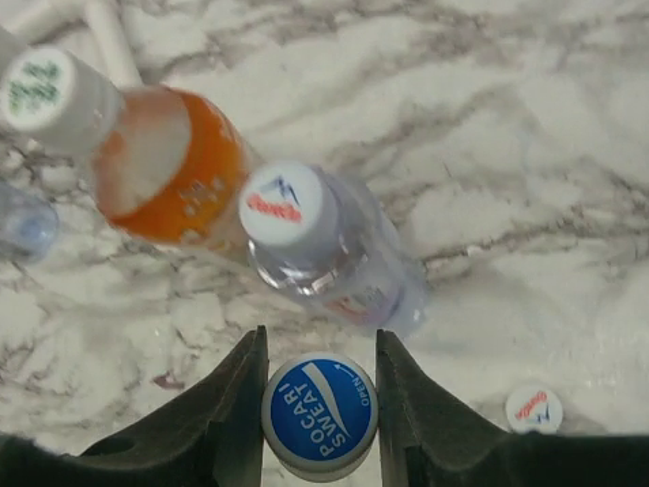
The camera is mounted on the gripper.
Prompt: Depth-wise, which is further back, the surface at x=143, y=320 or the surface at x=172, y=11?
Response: The surface at x=172, y=11.

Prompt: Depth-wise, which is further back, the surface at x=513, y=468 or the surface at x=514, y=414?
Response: The surface at x=514, y=414.

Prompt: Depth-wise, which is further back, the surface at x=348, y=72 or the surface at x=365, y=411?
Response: The surface at x=348, y=72.

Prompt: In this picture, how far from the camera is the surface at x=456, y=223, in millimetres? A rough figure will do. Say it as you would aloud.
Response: Three hundred forty-seven millimetres.

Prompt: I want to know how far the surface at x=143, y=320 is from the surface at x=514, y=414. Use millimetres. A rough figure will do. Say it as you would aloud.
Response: Two hundred sixty-nine millimetres.

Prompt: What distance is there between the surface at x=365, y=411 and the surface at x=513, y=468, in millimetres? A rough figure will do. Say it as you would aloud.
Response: Eighty-seven millimetres.

